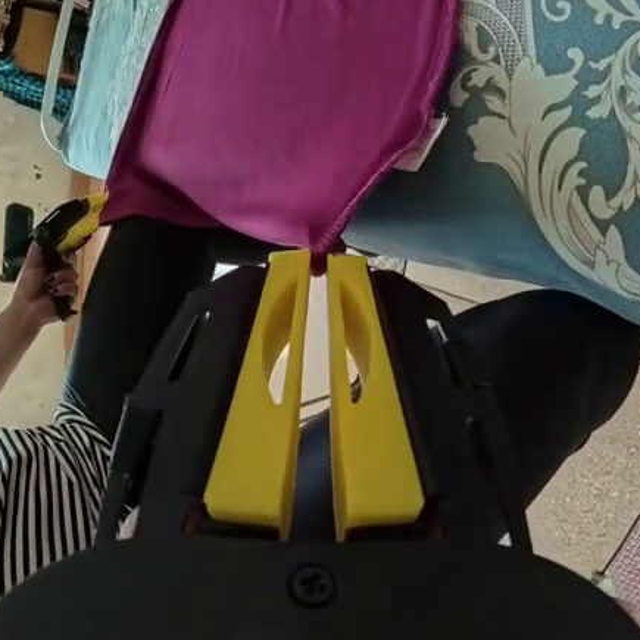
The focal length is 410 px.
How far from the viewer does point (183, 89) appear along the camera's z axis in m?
0.60

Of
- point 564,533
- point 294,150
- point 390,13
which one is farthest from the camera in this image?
point 564,533

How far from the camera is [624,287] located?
0.23 meters

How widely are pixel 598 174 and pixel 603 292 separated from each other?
0.270 feet

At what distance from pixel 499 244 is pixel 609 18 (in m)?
0.19

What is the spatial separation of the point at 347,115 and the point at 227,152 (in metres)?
0.22

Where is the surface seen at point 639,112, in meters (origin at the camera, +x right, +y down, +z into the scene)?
(0.203, -0.122, 0.190)

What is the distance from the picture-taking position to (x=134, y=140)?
0.75 m

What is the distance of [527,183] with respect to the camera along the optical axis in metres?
0.25

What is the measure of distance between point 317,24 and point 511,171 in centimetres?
29.2

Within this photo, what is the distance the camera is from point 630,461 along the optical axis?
76.1 cm

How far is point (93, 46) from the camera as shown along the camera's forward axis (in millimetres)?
1150

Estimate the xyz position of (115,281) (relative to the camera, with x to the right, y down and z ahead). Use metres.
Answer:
(-0.353, -0.060, 0.658)

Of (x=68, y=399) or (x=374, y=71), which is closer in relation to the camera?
(x=374, y=71)

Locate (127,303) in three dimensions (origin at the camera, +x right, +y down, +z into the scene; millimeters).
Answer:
(-323, -22, 647)

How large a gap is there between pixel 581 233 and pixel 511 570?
24.6 cm

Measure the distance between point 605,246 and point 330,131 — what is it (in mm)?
280

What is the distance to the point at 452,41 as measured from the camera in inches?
10.78

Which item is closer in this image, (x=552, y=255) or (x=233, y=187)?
(x=552, y=255)

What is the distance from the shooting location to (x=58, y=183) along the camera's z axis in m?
3.55

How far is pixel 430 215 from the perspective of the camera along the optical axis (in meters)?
0.33

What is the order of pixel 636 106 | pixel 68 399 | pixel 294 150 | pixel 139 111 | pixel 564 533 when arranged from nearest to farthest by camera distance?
pixel 636 106 → pixel 294 150 → pixel 68 399 → pixel 139 111 → pixel 564 533

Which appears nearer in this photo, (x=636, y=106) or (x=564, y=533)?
(x=636, y=106)
